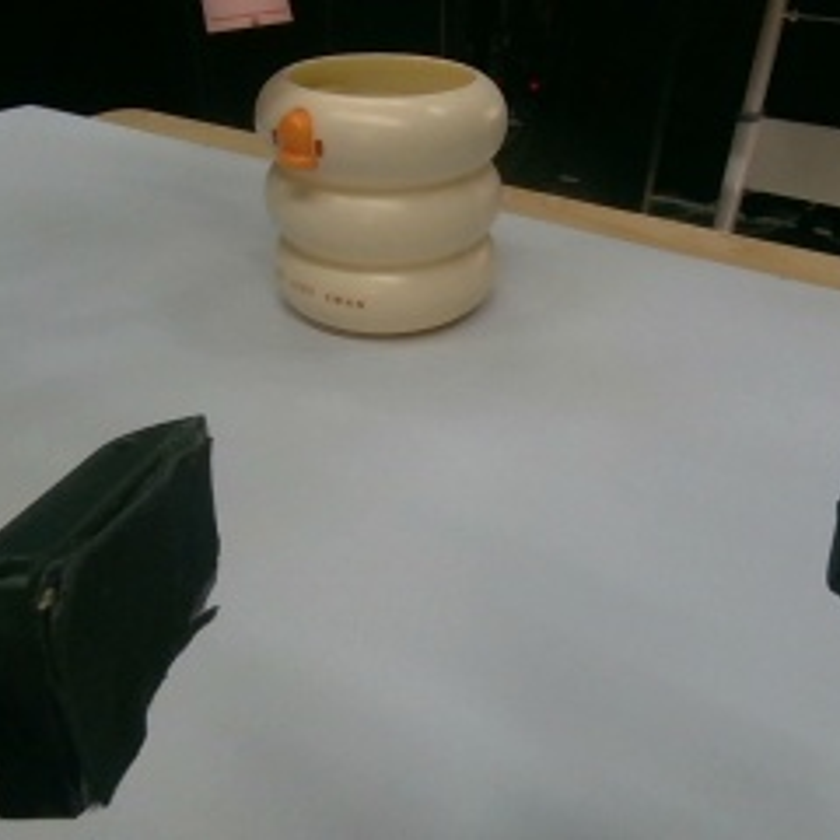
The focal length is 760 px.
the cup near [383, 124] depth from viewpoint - 0.276 meters
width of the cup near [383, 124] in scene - 0.094 meters
